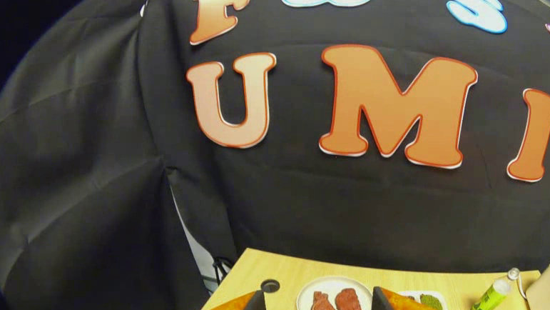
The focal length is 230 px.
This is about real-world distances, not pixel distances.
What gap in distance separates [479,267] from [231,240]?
41.42 inches

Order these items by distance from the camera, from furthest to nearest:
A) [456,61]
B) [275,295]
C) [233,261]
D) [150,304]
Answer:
[233,261], [150,304], [275,295], [456,61]

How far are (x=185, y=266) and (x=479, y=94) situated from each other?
130.6cm

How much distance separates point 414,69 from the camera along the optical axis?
0.423 m

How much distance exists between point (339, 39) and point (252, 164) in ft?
1.556

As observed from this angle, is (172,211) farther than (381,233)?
Yes

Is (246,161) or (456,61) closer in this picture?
(456,61)

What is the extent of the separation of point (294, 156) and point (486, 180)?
0.536 meters

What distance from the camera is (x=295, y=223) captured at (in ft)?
2.310

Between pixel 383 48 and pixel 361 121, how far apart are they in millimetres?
217

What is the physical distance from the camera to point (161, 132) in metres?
0.796

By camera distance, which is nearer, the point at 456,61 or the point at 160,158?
the point at 456,61

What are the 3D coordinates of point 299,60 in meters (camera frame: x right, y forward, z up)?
(0.052, 0.540, 0.278)

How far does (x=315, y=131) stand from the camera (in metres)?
0.579

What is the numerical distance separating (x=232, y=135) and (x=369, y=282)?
64.2 cm

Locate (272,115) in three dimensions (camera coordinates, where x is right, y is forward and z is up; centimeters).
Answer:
(-1.0, 62.0, 12.4)

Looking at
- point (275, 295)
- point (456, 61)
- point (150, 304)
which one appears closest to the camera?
point (456, 61)

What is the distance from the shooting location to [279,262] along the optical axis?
24.92 inches

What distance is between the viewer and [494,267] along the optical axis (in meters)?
0.395

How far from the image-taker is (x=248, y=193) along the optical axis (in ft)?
2.449

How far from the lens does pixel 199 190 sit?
2.954 feet

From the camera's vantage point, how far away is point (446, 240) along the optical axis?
0.483 meters

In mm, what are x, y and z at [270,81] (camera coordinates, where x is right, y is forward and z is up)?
(-18, 591, 228)
